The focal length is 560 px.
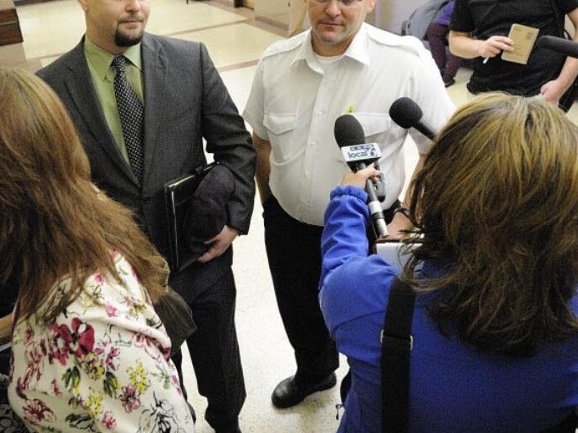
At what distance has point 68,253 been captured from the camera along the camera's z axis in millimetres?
910

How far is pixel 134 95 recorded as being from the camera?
61.7 inches

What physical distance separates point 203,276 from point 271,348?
865mm

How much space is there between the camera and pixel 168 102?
158 cm

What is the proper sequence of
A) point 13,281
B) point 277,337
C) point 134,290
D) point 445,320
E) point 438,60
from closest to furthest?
point 445,320, point 134,290, point 13,281, point 277,337, point 438,60

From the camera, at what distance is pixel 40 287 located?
2.91 feet

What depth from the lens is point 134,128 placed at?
1.55 metres

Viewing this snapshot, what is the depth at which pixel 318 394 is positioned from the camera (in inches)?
86.9

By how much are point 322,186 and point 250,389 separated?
102 centimetres

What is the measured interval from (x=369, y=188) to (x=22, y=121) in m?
0.62

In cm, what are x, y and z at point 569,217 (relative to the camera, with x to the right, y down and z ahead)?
(38, 0, 76)

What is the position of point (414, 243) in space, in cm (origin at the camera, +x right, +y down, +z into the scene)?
(20, 4, 90)

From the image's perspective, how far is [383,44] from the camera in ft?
5.24

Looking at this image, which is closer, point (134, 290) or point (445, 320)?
point (445, 320)

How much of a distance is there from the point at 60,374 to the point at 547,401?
72 centimetres

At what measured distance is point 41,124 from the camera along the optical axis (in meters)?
0.92

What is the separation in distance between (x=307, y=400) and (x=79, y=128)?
1323 millimetres

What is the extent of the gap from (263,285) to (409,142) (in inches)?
84.9

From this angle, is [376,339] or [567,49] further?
[567,49]

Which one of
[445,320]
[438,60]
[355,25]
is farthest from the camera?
[438,60]

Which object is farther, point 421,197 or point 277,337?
point 277,337

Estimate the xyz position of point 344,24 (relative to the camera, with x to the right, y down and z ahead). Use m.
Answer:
(0.15, -0.52, 1.52)

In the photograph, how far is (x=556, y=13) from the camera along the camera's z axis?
236 centimetres
